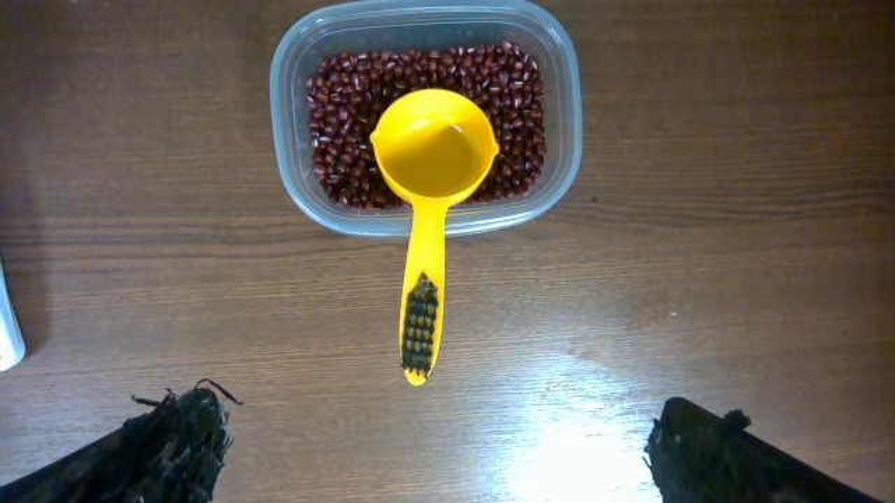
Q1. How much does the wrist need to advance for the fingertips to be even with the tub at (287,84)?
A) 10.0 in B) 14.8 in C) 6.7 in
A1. C) 6.7 in

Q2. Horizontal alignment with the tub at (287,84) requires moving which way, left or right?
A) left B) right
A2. A) left

